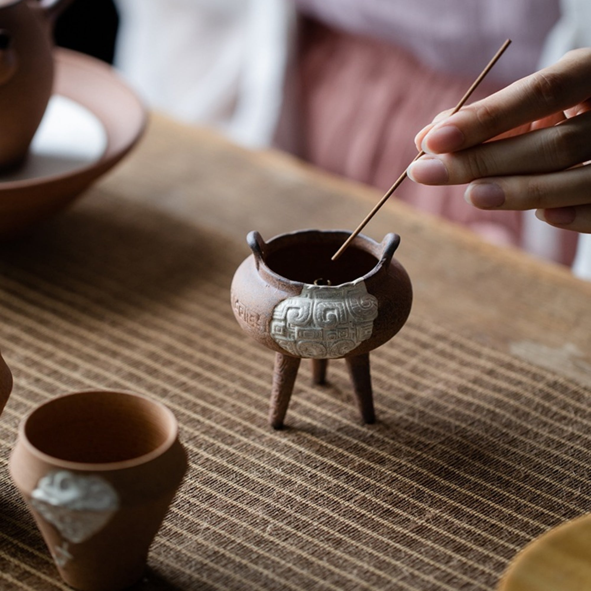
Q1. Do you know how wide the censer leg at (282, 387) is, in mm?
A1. 8 millimetres

